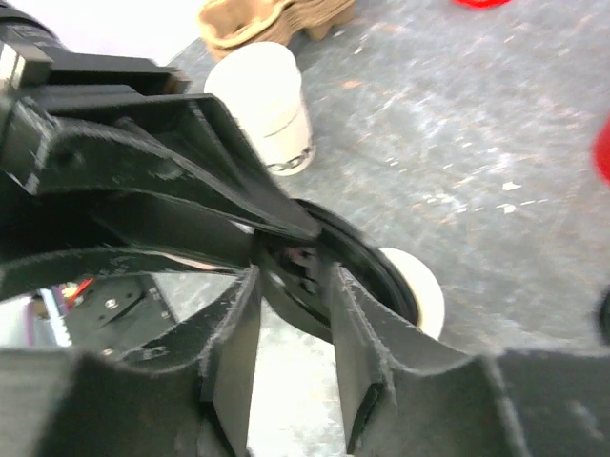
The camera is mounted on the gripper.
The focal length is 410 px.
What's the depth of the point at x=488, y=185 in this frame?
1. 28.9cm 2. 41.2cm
2.
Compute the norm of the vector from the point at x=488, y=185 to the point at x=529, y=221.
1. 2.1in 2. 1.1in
1.
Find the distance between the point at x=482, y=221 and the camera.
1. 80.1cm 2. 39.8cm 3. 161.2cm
2.
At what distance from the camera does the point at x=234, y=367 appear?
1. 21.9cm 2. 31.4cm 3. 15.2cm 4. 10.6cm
4.
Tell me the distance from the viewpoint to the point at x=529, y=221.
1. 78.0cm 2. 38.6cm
2.
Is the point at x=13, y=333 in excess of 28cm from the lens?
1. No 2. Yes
2.
